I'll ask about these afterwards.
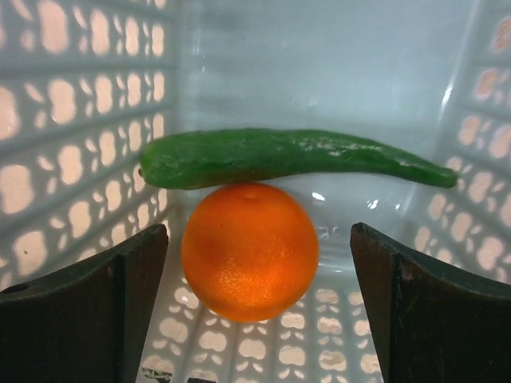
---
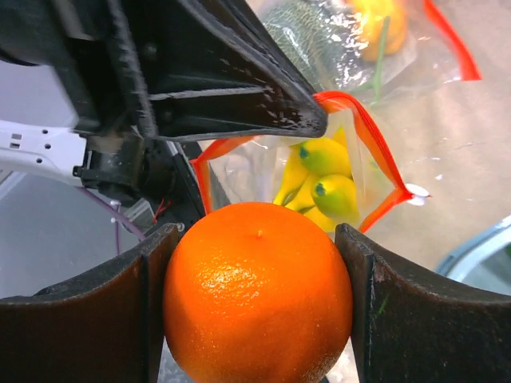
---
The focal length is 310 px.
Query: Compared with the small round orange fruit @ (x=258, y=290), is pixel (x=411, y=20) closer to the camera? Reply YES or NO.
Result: NO.
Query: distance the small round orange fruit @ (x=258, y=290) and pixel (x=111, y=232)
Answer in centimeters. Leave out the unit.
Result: 49.8
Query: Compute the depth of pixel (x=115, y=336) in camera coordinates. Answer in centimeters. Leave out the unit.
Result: 8.0
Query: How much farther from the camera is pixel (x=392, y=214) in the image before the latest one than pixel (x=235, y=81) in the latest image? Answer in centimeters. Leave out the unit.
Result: 7.1
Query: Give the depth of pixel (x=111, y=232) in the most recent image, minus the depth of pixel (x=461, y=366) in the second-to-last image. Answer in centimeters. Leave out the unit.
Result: 45.6
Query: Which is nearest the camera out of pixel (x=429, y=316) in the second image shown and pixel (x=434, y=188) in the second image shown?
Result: pixel (x=429, y=316) in the second image shown
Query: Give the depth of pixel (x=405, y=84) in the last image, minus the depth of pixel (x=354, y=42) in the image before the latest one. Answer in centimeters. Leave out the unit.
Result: 21.4
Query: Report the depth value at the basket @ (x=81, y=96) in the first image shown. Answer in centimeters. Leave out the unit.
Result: 10.7
